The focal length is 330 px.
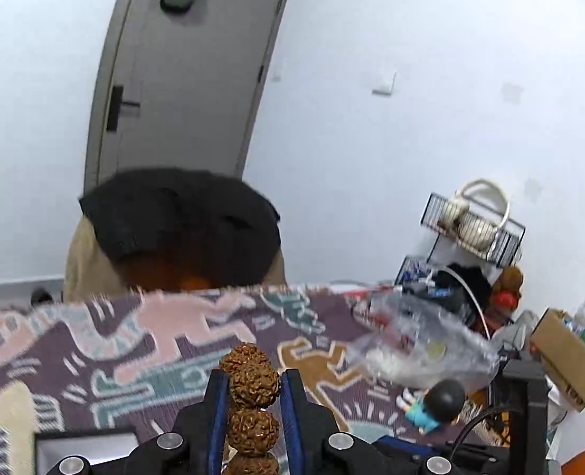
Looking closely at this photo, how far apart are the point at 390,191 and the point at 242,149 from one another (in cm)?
103.0

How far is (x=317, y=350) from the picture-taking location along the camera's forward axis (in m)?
0.52

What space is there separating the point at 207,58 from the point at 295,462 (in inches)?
70.31

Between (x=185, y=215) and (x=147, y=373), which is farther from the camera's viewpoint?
(x=185, y=215)

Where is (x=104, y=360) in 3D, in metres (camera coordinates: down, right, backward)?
(0.158, -0.249, -0.357)

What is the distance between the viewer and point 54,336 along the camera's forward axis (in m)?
0.35

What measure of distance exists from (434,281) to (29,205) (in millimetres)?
1723

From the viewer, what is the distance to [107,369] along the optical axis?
34.7 centimetres

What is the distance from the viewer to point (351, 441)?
0.228 ft

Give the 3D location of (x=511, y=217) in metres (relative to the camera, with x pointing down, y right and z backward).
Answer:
(-0.086, 0.623, -0.771)

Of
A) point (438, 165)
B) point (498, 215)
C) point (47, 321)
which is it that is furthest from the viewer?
point (438, 165)

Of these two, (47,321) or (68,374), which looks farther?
(47,321)

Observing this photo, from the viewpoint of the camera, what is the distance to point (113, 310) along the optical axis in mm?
429

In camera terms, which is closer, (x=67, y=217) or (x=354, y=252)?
(x=354, y=252)

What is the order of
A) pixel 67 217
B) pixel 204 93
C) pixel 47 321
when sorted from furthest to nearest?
pixel 204 93, pixel 67 217, pixel 47 321

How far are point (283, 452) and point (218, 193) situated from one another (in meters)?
0.62

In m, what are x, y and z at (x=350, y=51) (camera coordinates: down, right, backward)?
(-0.805, 0.268, -1.222)

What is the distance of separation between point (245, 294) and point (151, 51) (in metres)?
1.38

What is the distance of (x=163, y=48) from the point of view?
132.2 centimetres

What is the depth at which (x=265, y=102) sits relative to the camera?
1.72 metres

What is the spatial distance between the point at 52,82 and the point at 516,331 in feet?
6.26

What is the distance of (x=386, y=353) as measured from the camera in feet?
1.67

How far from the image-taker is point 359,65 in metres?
1.19
